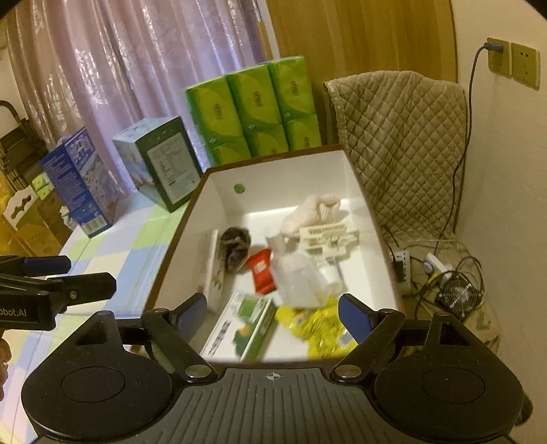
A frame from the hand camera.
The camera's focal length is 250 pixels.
[request] What's the range from the camera to the red packet located at x=262, y=273? Reply in plain English.
[reply] About 0.363 meters.
[request] How far from the green-sided carton located at x=161, y=164 is the yellow wrapper located at x=318, y=328? Reply in plain English.
[reply] ~0.473 meters
[request] how far past the white cloth located at x=308, y=212 is the surface at x=408, y=204, depth-wise
Reply in plain English.
[reply] by 0.304 meters
[request] Tell me how far into the scene the green-sided carton located at x=161, y=164 sits, measured from the camera. Reply in plain English.
[reply] Estimated at 0.524 meters.
